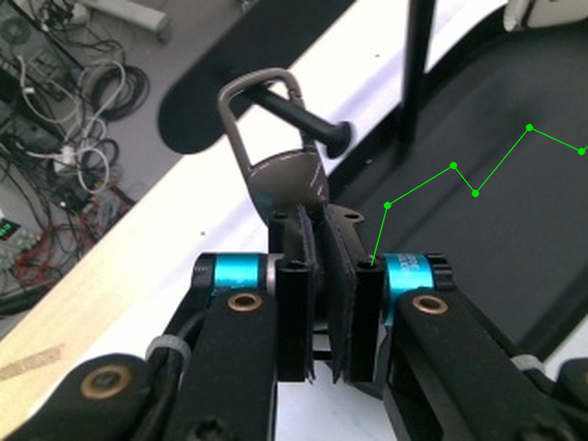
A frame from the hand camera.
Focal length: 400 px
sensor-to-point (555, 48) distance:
28.4 cm
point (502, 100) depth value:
28.0 cm
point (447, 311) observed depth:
7.0 cm
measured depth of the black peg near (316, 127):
9.5 cm
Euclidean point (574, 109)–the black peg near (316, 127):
25.1 cm
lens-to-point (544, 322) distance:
22.9 cm
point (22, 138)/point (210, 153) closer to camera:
point (210, 153)
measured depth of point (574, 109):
26.6 cm
